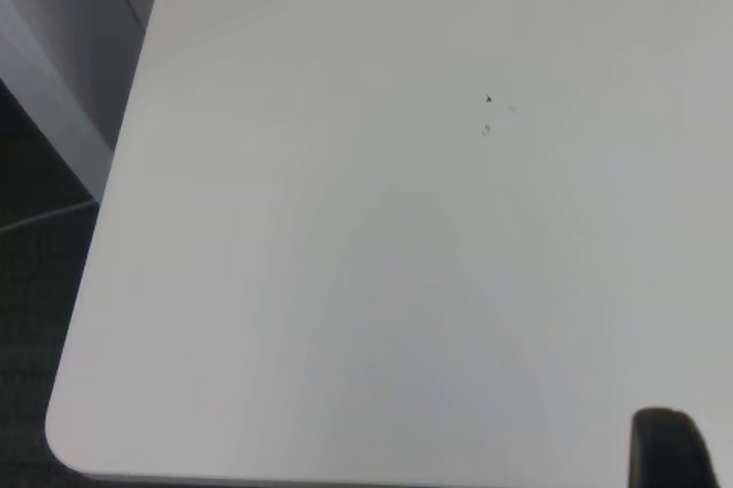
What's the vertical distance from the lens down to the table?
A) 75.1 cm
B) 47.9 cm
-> B
